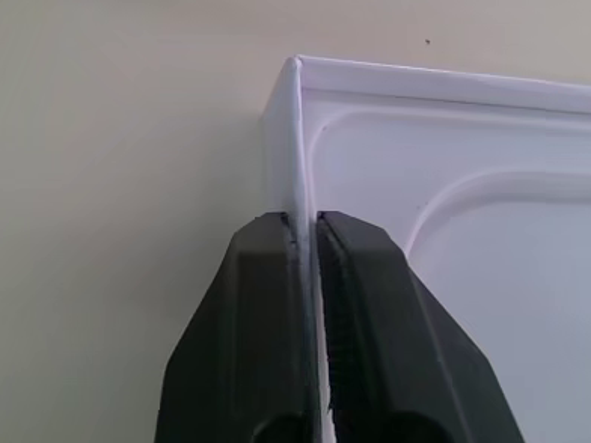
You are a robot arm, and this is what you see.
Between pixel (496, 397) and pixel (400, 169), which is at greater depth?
pixel (400, 169)
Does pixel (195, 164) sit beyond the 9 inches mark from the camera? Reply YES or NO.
NO.
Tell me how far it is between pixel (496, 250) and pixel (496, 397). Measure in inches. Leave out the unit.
2
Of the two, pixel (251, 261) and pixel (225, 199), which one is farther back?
pixel (225, 199)
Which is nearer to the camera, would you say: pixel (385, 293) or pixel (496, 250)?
pixel (385, 293)
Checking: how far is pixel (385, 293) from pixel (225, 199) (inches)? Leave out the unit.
2
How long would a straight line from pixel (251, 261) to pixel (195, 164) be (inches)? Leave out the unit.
2
